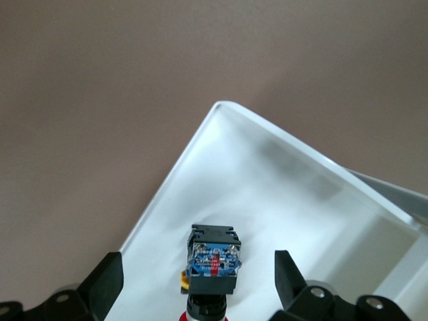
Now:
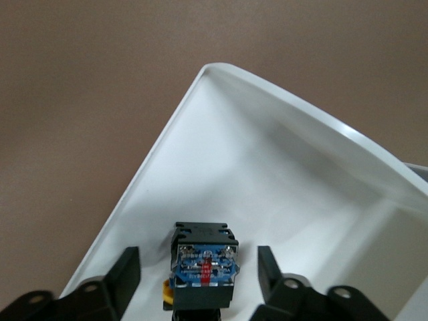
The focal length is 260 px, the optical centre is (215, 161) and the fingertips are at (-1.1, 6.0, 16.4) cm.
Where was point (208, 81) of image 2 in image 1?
[220, 114]
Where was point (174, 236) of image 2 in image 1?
[191, 236]
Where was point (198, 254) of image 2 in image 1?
[209, 251]
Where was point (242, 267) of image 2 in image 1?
[244, 262]
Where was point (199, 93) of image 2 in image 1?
[212, 123]
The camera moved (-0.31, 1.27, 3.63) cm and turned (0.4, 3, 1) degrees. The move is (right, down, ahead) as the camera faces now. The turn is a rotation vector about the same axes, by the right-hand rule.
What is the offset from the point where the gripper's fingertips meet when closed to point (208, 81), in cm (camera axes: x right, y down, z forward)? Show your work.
Match in image 1: (220, 114)
Lens distortion: small
Without the rotation = (220, 114) rotated by (-0.4, -3, -1) degrees = (206, 116)
Shift in y = 116 - 81 = 35 px
Pixels from centre = 116 - 161 = -45 px
Depth = (focal length * move down - pixels from centre * move ahead) / shift = (260 * 1.27 - (-45) * 3.63) / 35 = (330.2 - (-163.35)) / 35 = 493.55 / 35 = 14.1 cm
Right of the camera = (x - centre x) * depth / focal length = (208 - 215) * 14.1 / 260 = -0.4 cm
Down from the camera = (y - centre y) * depth / focal length = (81 - 161) * 14.1 / 260 = -4.3 cm
Offset = (right, down, depth) - fingertips = (-0.4, -4.3, 14.1) - (-1.1, 6.0, 16.4) = (0.7, -10.3, -2.3) cm
Between the fingers? no
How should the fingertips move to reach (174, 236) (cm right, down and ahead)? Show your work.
Match in image 1: (191, 236)
Lens distortion: small
Without the rotation = (191, 236) rotated by (-0.4, -3, -1) degrees = (178, 239)
Shift in x = 178 - 174 = 4 px, too small to triangulate
Depth ≈ 14.5 cm
Right of the camera = (x - centre x) * depth / focal length = (174 - 215) * 14.5 / 260 = -2.3 cm
Down from the camera = (y - centre y) * depth / focal length = (236 - 161) * 14.5 / 260 = 4.2 cm
Offset = (right, down, depth) - fingertips = (-2.3, 4.2, 14.5) - (-1.1, 6.0, 16.4) = (-1.2, -1.8, -1.9) cm
Between the fingers? no
